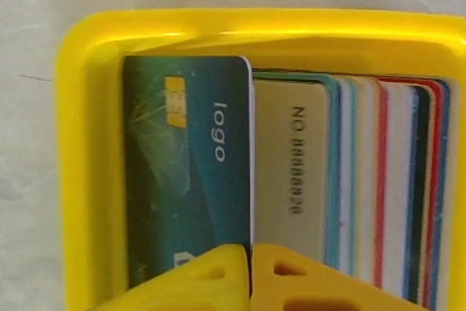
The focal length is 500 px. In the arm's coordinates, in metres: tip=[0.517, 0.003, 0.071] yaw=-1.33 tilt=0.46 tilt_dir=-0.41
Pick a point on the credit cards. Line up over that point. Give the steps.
Credit cards: at (349, 162)
Going straight down, the gripper lands at: (197, 195)
Offset right in the image ≈ 0.030 m
Offset up in the image ≈ 0.015 m
Image right, in the arm's axes = (cos(yaw), sin(yaw)) = (cos(-1.33), sin(-1.33)) = (0.238, -0.971)
Image up, in the arm's axes = (-sin(yaw), cos(yaw)) = (0.971, 0.238)
Move = offset right × image right + offset up × image up = 0.030 × (0.238, -0.971) + 0.015 × (0.971, 0.238) = (0.022, -0.026) m
New position = tip + move = (0.517, 0.003) + (0.022, -0.026) = (0.539, -0.023) m
Distance to move = √(0.022² + (-0.026)²) = 0.034 m
Already lined up (within 0.02 m)? 0.034 ≥ 0.02, so no
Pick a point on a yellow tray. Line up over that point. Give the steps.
Yellow tray: at (273, 25)
Going straight down, the gripper lands at: (197, 195)
Offset right in the image ≈ 0.019 m
Offset up in the image ≈ 0.048 m
Image right, in the arm's axes = (cos(yaw), sin(yaw)) = (cos(-1.33), sin(-1.33)) = (0.238, -0.971)
Image up, in the arm's axes = (-sin(yaw), cos(yaw)) = (0.971, 0.238)
Move = offset right × image right + offset up × image up = 0.019 × (0.238, -0.971) + 0.048 × (0.971, 0.238) = (0.051, -0.007) m
New position = tip + move = (0.517, 0.003) + (0.051, -0.007) = (0.568, -0.004) m
Distance to move = √(0.051² + (-0.007)²) = 0.051 m
Already lined up (within 0.02 m)? 0.051 ≥ 0.02, so no
